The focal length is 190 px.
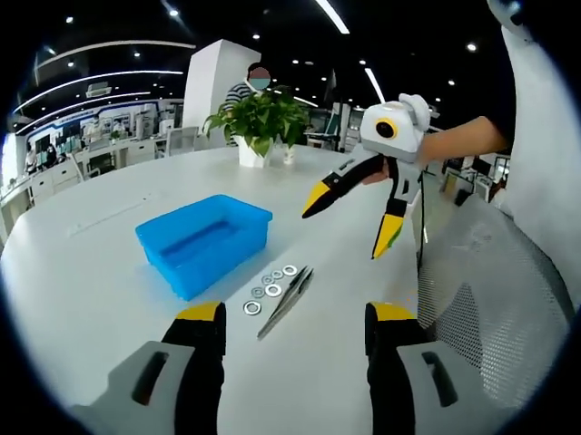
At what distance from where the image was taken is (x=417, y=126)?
0.564 feet

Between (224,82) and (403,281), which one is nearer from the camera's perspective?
(403,281)

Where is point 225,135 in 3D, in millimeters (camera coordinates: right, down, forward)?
(-272, -331, 680)

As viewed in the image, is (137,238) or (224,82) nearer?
(137,238)

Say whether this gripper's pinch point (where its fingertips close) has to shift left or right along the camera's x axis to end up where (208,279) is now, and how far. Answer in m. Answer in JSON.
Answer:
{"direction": "left", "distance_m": 0.101}

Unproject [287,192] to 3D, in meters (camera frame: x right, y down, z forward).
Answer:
(-0.018, -0.070, 0.516)

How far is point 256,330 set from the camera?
162mm

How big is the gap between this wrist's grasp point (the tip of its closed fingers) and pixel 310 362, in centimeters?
7.5

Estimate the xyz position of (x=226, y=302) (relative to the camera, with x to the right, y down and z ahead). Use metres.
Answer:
(-0.074, 0.093, 0.188)

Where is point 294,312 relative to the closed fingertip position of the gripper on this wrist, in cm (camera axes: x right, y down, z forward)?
(-0.3, 4.3, 7.3)

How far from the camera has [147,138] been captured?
231.3 cm

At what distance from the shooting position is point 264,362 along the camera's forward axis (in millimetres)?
132

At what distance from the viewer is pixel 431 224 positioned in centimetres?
236.6

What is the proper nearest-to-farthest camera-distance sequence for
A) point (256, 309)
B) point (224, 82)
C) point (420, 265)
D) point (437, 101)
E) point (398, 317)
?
point (398, 317) < point (256, 309) < point (420, 265) < point (224, 82) < point (437, 101)

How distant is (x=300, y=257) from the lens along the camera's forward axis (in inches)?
10.84

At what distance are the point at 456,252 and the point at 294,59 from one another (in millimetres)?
4597

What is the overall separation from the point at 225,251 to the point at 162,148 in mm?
2900

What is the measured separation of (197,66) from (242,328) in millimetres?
4119

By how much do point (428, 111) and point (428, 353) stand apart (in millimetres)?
233

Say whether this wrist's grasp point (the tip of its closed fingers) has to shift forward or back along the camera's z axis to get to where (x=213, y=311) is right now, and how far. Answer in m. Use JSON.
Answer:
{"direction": "back", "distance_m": 0.024}

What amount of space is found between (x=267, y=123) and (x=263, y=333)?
24.66 inches

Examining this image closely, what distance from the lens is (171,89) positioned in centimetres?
370.6

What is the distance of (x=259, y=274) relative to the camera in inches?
9.27

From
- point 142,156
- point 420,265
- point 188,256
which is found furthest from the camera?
point 142,156

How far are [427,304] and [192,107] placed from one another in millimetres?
3969

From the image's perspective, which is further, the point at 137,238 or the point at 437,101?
the point at 437,101

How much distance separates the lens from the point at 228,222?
0.324m
